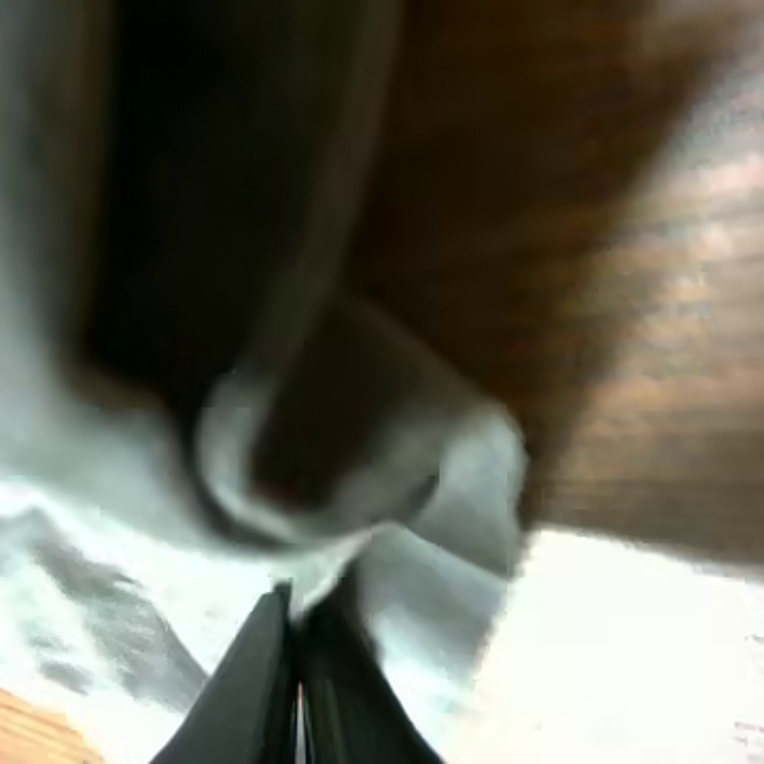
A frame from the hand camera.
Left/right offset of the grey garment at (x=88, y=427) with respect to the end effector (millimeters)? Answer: 37 millimeters left.
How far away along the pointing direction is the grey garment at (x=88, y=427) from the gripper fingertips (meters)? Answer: 0.034 meters.
